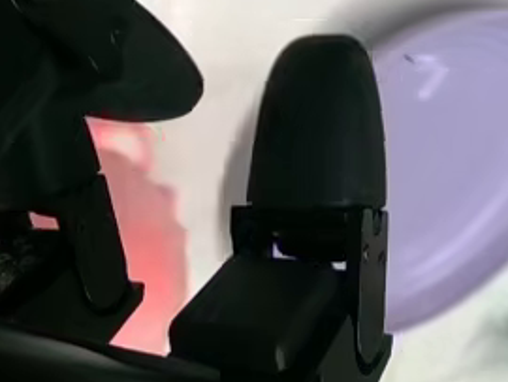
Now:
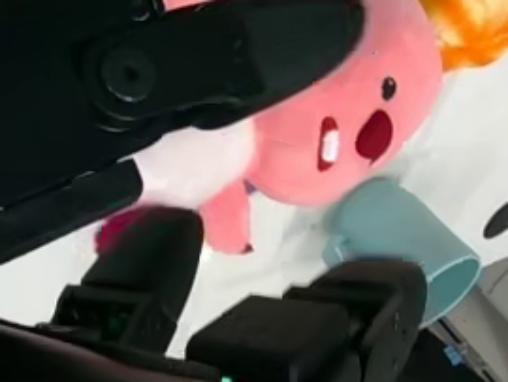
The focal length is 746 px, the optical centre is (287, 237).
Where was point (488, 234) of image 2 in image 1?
out of view
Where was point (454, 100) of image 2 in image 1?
out of view
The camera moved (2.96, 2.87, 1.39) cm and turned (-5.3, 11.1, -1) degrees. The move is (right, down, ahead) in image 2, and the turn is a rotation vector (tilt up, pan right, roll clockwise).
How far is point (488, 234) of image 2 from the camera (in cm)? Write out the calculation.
Match in image 1: out of view, so can't triangulate
Depth ≈ 76.7 cm
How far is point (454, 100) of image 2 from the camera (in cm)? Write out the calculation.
Match in image 1: out of view, so can't triangulate
Depth ≈ 54.8 cm
